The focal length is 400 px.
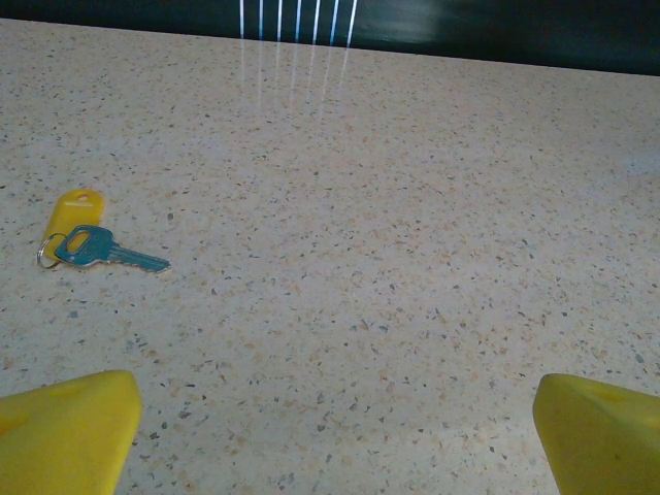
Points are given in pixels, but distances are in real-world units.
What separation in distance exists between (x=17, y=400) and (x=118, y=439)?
2.2 cm

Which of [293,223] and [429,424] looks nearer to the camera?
[429,424]

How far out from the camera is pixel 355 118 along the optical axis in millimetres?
319

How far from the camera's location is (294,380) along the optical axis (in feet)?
0.557

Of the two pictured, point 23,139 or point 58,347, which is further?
point 23,139

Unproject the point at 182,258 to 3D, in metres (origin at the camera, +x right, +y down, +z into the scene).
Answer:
(-0.075, 0.006, 0.204)

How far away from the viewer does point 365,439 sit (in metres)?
0.158

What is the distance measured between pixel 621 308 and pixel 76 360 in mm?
274

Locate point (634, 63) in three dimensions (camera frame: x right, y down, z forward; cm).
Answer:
(37.8, -22.7, 49.3)

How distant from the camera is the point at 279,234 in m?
0.224

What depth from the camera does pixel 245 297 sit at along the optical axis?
19.4cm

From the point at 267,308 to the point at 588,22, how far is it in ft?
1.630

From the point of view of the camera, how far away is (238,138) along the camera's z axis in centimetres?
27.9

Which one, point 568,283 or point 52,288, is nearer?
point 52,288

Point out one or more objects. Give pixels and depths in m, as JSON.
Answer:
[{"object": "yellow-tagged key", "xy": [77, 232], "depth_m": 0.202}]

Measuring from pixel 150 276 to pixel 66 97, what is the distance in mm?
181

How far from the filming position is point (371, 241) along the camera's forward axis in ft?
0.756

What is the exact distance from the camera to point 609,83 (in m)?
0.448
